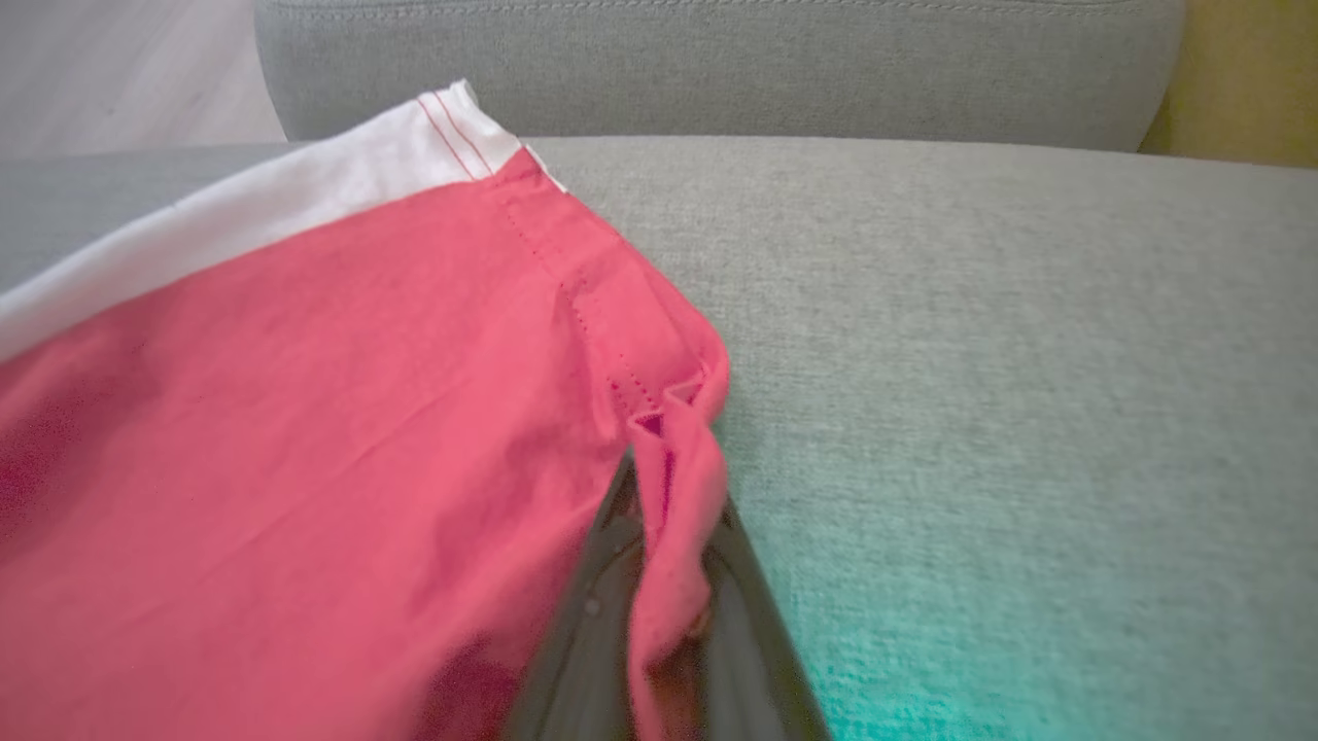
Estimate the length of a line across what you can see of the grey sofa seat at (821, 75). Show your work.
Physical size: about 53.0 cm
Endpoints: (266, 75), (1170, 75)
Size in the image = 1170 - 266 = 904 px
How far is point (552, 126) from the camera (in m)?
0.29
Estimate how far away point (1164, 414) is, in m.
0.10
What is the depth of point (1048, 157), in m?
0.14
